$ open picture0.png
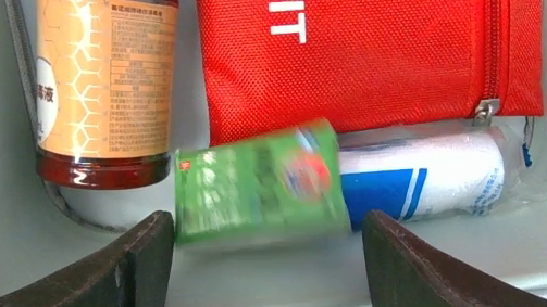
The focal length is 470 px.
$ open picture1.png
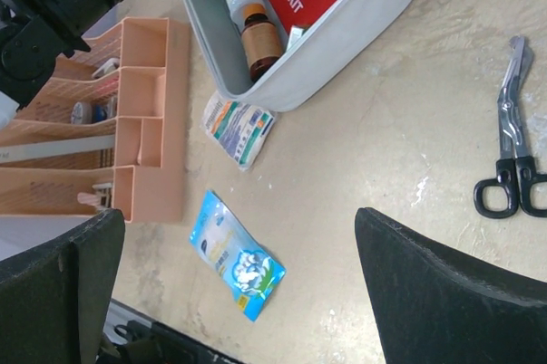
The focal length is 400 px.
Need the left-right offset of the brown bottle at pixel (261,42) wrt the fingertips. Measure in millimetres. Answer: right 23
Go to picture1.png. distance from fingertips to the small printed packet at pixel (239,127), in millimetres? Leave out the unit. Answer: 387
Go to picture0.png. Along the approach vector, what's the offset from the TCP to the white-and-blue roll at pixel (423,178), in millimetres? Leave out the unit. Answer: 23
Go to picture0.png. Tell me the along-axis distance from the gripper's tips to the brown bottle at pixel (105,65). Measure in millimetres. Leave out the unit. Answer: 30
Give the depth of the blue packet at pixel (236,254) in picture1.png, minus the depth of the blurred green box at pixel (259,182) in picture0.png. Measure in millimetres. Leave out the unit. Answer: 360
